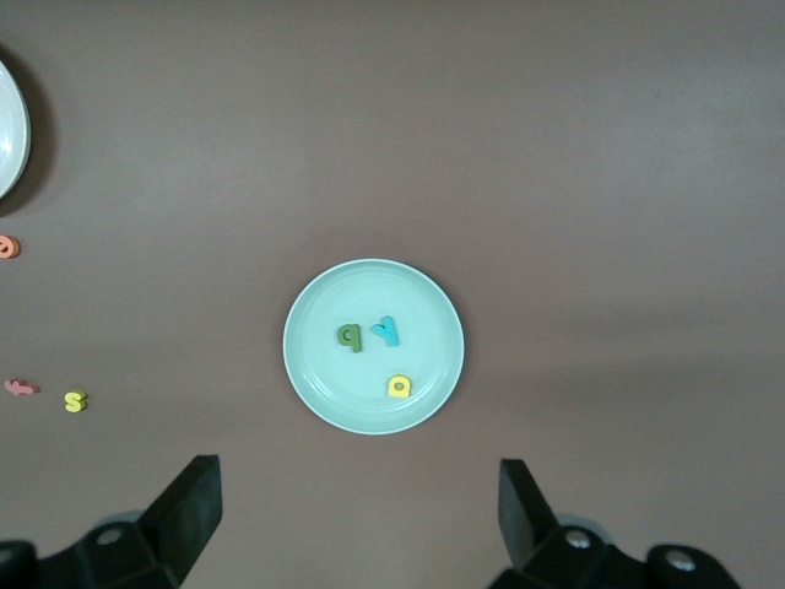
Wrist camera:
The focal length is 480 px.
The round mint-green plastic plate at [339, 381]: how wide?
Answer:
The real-world width of the round mint-green plastic plate at [339, 381] is close to 19.8 centimetres.
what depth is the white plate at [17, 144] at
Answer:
Relative to the camera, the white plate at [17, 144] sits at a depth of 50.6 centimetres.
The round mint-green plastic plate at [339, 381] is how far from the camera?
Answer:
The distance between the camera and the round mint-green plastic plate at [339, 381] comes out to 55.0 centimetres.
